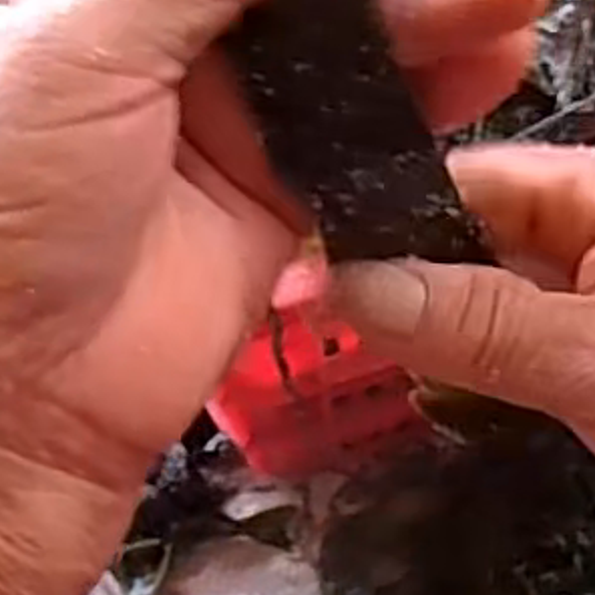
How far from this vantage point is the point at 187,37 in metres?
0.172

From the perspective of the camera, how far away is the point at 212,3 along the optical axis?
0.566 feet

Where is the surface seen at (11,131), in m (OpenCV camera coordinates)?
(-0.040, -0.023, 0.159)

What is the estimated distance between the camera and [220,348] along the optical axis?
0.629 feet

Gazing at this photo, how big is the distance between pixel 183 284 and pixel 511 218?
0.218 feet

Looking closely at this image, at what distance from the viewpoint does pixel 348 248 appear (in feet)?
0.692

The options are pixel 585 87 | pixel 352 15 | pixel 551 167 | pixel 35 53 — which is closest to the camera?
pixel 35 53

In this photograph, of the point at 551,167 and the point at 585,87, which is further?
the point at 585,87

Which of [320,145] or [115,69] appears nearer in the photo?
[115,69]

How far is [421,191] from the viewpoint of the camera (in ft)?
0.679

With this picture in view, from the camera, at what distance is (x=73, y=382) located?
0.176 metres

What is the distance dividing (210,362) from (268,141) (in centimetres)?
4.1

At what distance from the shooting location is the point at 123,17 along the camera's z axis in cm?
16.4

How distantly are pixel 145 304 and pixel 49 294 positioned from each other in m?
0.020

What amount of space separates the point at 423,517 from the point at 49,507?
1.567 ft

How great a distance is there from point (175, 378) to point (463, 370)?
0.171 feet

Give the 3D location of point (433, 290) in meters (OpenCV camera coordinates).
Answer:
(0.025, -0.001, 0.208)

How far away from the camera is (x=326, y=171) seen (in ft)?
0.663

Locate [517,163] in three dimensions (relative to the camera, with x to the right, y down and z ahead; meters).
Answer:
(0.042, -0.025, 0.212)

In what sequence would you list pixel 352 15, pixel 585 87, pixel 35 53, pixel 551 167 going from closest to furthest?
1. pixel 35 53
2. pixel 352 15
3. pixel 551 167
4. pixel 585 87

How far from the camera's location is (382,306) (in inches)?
8.18

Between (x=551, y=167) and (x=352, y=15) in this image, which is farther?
(x=551, y=167)

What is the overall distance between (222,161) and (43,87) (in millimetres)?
49
